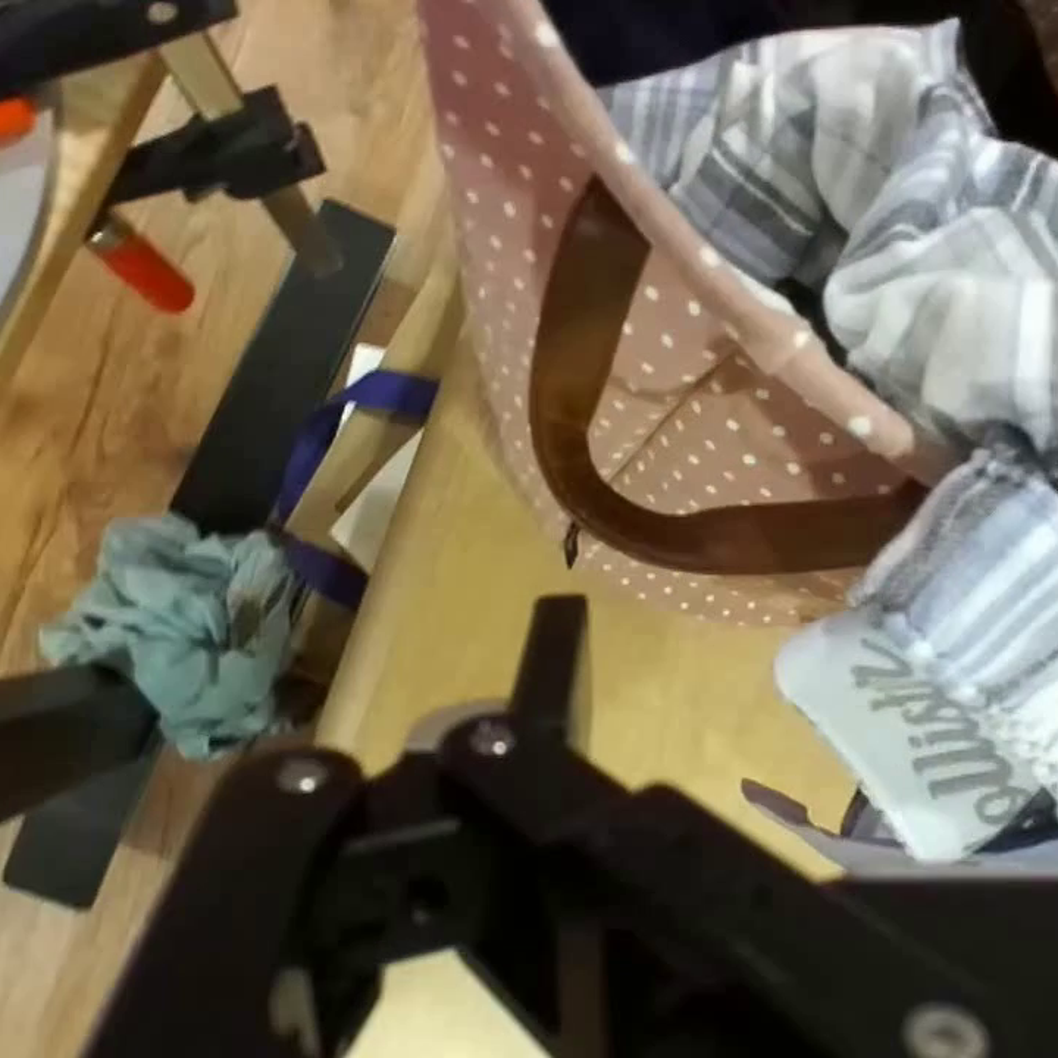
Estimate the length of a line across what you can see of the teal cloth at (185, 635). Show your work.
True span ≈ 15.8 cm
Endpoints: (146, 697), (252, 533)
Span in pixels = sqrt((252 - 146)^2 + (697 - 533)^2) = 195 px
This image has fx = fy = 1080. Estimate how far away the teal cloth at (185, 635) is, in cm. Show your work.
Distance = focal length * true span / span in pixels = 1080 * 15.8 / 195 = 87.5 cm
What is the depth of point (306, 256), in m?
0.52
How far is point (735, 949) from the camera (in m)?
0.08
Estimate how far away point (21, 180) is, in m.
0.35
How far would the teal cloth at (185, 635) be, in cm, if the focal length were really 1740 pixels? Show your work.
Distance = focal length * true span / span in pixels = 1740 * 15.8 / 195 = 141.0 cm
